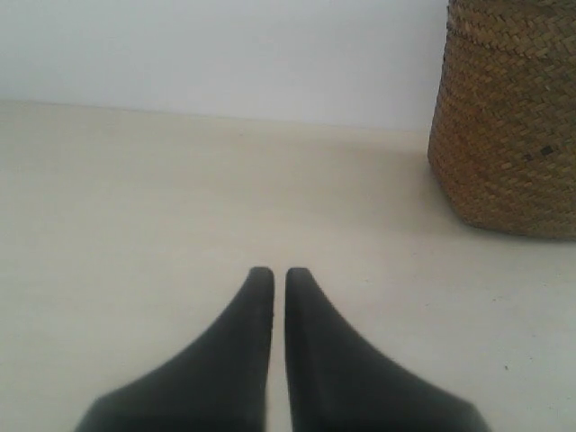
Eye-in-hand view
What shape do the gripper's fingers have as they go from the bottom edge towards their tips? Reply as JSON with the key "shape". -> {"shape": "tapered"}
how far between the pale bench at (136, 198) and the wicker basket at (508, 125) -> Approximately 381 millimeters.
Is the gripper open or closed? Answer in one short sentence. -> The gripper looks almost closed, with only a narrow gap between its fingertips.
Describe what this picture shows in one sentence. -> A dark gripper points out over a mostly bare, pale surface, with part of a brown woven basket at the upper right and a plain whitish wall behind.
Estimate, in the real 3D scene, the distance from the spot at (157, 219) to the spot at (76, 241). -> That's roughly 78 millimeters.
